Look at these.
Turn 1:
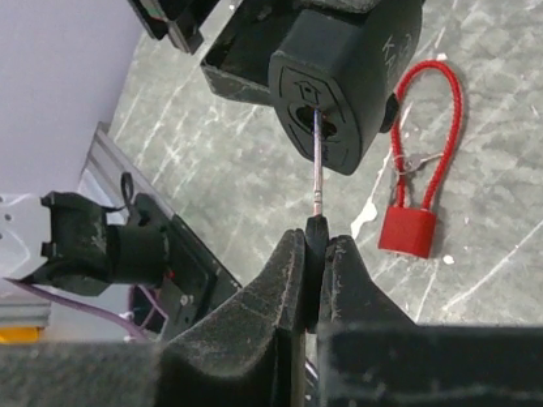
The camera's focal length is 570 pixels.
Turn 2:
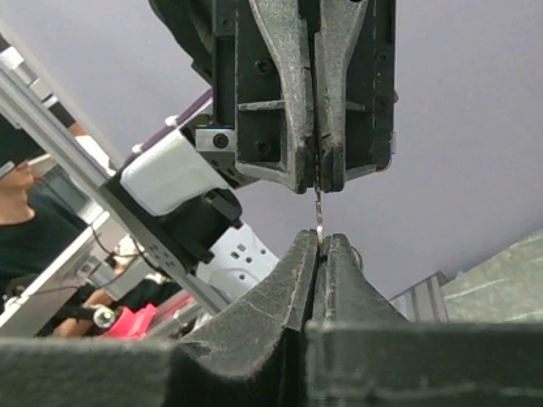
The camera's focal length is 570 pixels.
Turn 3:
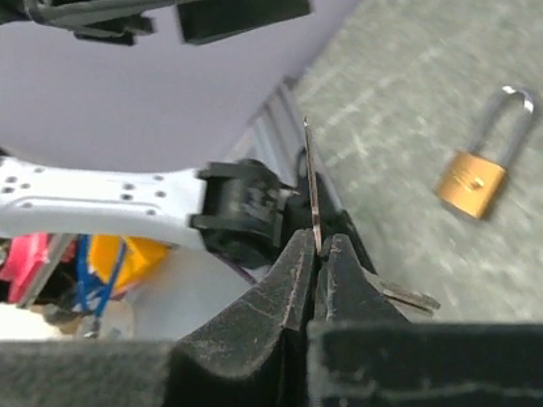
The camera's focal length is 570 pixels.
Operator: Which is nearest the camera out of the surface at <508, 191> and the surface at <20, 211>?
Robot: That's the surface at <508, 191>.
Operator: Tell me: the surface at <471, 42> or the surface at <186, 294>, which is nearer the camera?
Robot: The surface at <471, 42> is closest.
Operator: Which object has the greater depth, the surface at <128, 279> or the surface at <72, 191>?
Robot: The surface at <128, 279>, by depth.
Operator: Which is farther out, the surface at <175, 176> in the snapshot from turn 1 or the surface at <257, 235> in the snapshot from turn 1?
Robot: Farther: the surface at <175, 176> in the snapshot from turn 1
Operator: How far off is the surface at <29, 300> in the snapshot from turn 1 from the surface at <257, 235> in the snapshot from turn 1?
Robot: About 20.6 inches, straight-line.
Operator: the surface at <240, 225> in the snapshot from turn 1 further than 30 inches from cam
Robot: no
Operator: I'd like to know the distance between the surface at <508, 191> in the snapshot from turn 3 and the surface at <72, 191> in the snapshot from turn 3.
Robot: Straight line: 14.7 inches.
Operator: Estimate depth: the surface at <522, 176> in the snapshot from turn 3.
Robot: Looks like 16.9 inches.
